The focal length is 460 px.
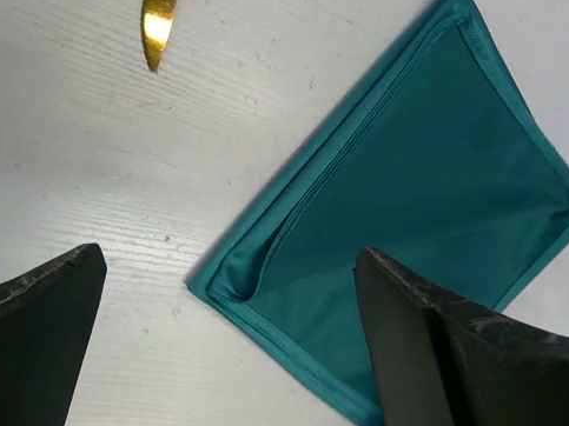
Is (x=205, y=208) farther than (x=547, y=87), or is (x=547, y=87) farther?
(x=547, y=87)

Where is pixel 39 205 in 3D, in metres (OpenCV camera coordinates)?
(-0.117, -0.004, 0.211)

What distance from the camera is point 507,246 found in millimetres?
386

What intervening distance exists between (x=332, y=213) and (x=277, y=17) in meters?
0.121

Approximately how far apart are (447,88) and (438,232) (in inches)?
3.96

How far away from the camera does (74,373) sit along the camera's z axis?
0.124 metres

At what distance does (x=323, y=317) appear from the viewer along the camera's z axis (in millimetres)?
313

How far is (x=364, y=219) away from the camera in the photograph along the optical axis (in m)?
0.308

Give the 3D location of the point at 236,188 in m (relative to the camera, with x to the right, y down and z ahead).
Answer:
(-0.027, -0.014, 0.258)

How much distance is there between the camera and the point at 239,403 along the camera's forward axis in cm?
30.0

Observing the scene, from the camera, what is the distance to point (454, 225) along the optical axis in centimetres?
34.9

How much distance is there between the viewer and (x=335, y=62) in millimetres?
267

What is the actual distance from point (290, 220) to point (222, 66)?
0.098 m

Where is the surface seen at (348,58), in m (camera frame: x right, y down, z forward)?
(0.036, -0.090, 0.270)

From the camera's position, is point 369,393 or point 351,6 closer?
point 351,6

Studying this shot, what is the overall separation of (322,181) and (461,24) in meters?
0.135

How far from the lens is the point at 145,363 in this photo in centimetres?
26.0

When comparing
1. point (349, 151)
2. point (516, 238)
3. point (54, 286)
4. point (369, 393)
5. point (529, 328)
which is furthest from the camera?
point (516, 238)

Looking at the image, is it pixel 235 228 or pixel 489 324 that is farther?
pixel 235 228

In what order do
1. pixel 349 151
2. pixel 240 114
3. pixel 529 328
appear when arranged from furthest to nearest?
pixel 349 151 → pixel 240 114 → pixel 529 328

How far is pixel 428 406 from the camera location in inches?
3.69

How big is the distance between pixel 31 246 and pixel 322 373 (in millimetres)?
209

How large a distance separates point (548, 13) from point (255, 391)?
1.085 ft
